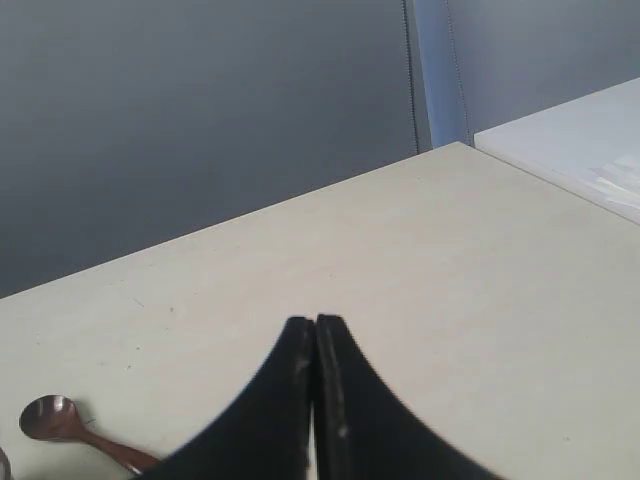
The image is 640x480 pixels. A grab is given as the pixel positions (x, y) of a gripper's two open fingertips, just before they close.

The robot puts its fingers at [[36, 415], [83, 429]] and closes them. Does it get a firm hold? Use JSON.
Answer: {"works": false, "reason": "slips"}

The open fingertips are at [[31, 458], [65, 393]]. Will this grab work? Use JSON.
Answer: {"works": true}

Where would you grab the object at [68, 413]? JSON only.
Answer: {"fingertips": [[38, 454], [77, 393]]}

